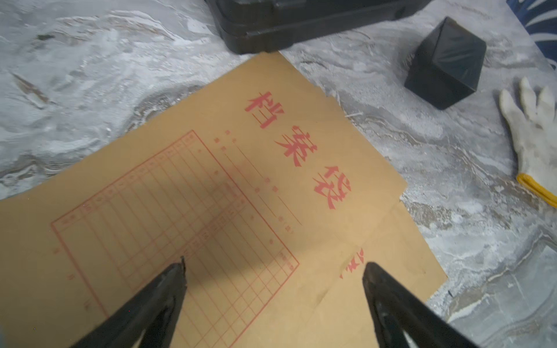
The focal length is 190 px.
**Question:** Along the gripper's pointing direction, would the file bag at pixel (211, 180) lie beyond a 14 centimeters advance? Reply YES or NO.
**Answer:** NO

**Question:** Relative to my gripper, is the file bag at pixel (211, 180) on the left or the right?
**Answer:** Should be left.

